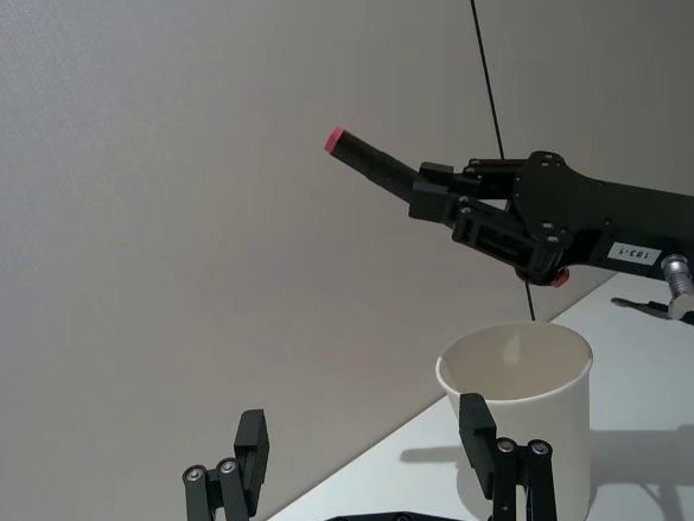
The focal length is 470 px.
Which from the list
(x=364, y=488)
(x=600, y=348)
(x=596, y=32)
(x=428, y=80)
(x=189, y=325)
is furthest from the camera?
(x=596, y=32)

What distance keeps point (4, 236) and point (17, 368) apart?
0.079m

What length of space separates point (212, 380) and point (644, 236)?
28.3 cm

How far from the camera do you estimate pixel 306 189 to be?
0.361 m

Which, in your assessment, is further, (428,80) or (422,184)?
(428,80)

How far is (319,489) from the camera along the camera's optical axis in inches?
15.14

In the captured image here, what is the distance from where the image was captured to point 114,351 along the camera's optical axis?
30.4 cm

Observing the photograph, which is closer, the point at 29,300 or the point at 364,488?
the point at 29,300

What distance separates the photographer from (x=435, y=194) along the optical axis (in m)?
0.224

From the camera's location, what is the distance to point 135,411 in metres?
0.314

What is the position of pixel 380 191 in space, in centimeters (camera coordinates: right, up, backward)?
(2.8, 5.8, -39.6)

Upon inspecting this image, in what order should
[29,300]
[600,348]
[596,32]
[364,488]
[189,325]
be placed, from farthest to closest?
[596,32] → [600,348] → [364,488] → [189,325] → [29,300]

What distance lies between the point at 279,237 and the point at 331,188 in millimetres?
59

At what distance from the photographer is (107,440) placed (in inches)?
12.07

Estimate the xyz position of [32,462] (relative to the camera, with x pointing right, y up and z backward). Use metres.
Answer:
(-0.195, -0.125, -0.286)

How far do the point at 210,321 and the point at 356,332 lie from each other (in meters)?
0.126

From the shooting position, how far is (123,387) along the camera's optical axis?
1.014 feet

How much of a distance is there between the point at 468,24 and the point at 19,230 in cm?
39.3

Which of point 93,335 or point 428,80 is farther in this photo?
point 428,80

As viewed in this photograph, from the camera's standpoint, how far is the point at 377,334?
0.411 metres

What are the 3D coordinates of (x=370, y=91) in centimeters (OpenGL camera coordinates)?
(1.9, 13.7, -38.0)

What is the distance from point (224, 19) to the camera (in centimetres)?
31.5

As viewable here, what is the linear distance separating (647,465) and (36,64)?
1.510ft
